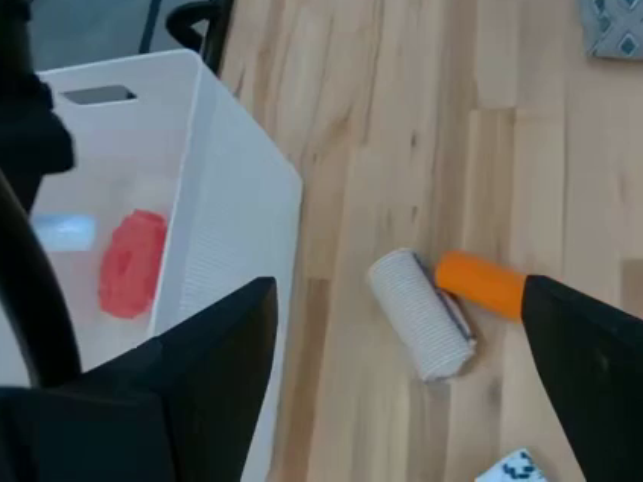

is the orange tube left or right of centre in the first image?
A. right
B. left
A.
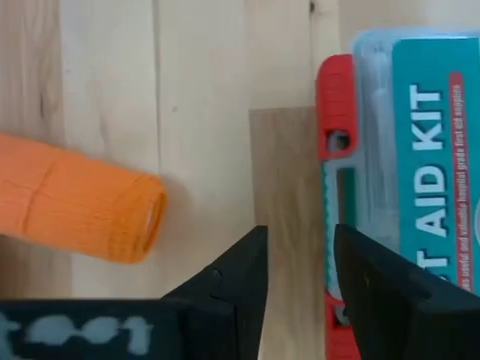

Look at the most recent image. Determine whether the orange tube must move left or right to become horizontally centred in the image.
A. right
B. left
A.
